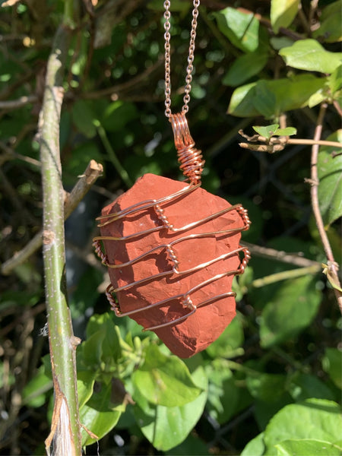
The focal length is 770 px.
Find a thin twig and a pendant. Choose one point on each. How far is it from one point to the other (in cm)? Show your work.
Thin twig: at (56, 258), depth ≈ 22.5 cm
Pendant: at (173, 252), depth ≈ 19.6 cm
Offset across the image ≈ 3.4 cm
Depth offset = 22.5 - 19.6 = 2.9 cm
Distance = √(offset across the image² + depth offset²) = √(3.4² + 2.9²) = 4.5 cm
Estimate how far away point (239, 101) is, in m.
0.257
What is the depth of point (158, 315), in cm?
20.4
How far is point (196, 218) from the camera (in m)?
0.203
